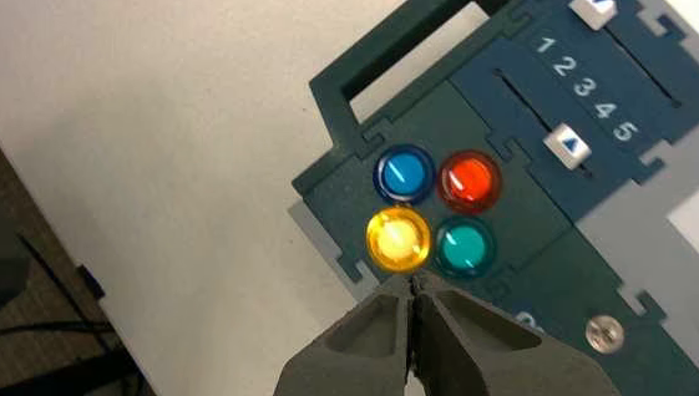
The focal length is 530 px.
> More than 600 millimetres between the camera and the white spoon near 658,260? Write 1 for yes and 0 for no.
Not in the image
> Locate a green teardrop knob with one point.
Not in frame
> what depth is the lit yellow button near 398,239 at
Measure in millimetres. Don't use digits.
Two hundred seventy millimetres
